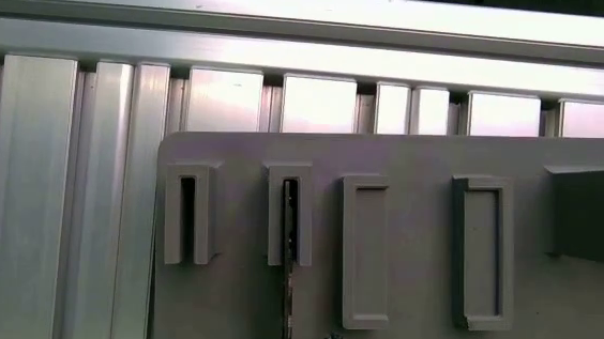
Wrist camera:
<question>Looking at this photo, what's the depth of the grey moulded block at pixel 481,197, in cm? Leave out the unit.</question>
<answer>16.3</answer>
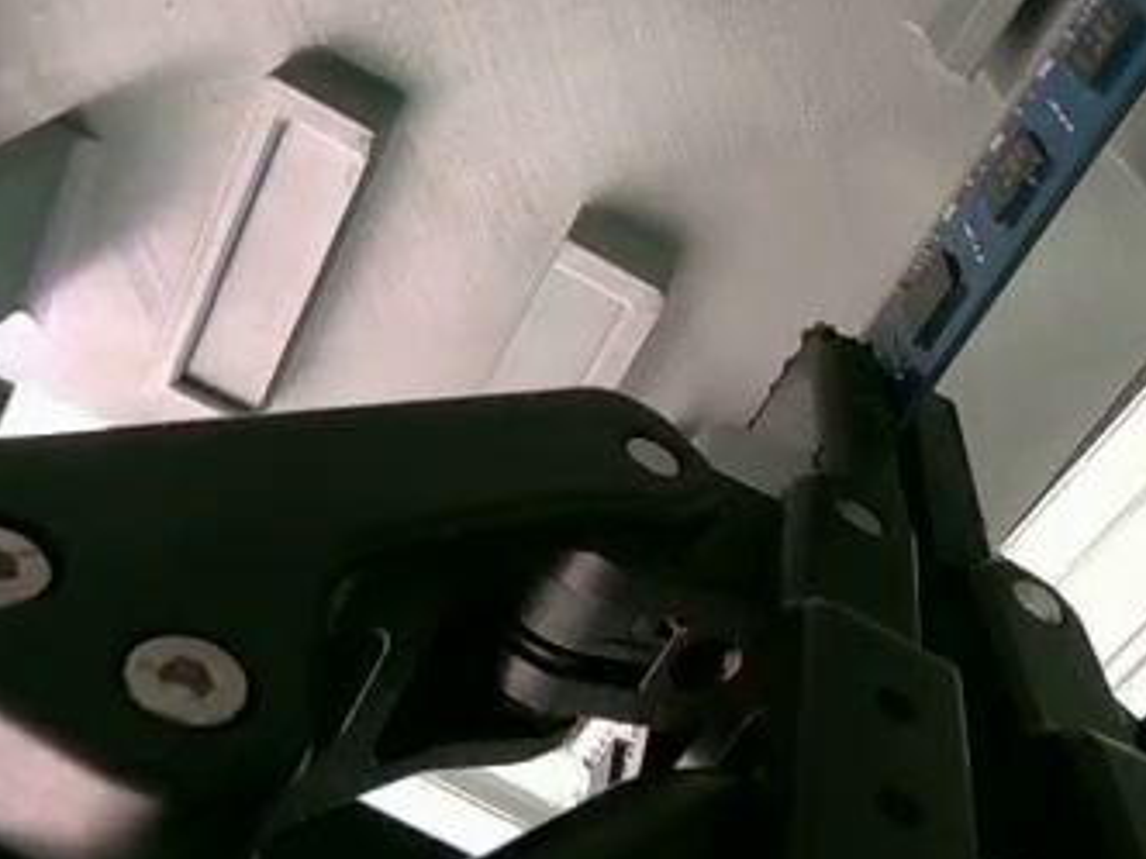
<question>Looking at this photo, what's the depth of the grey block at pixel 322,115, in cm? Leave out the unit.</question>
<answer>19.3</answer>
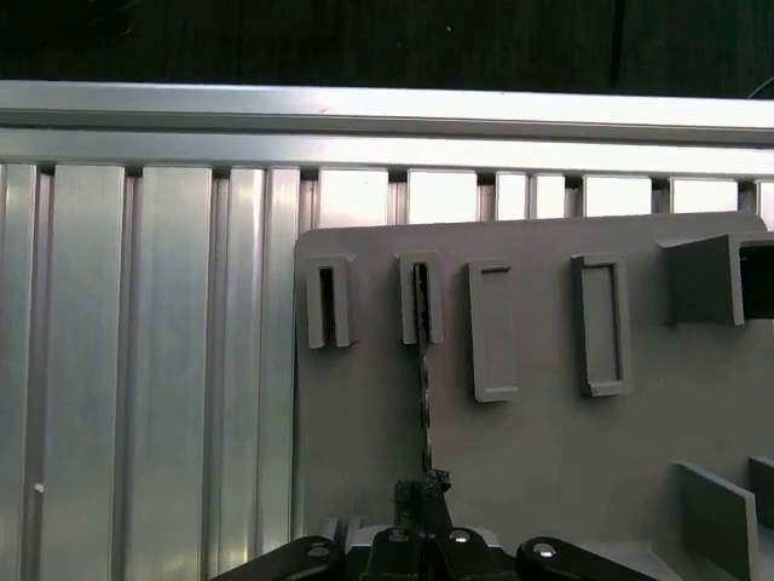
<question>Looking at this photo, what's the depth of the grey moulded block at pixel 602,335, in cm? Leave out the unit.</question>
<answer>19.7</answer>
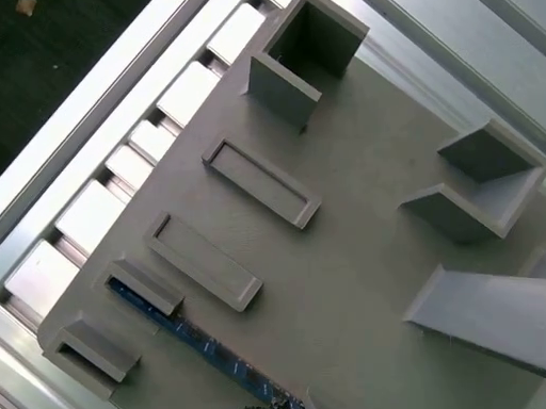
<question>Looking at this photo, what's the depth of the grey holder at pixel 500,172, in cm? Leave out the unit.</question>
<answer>18.7</answer>
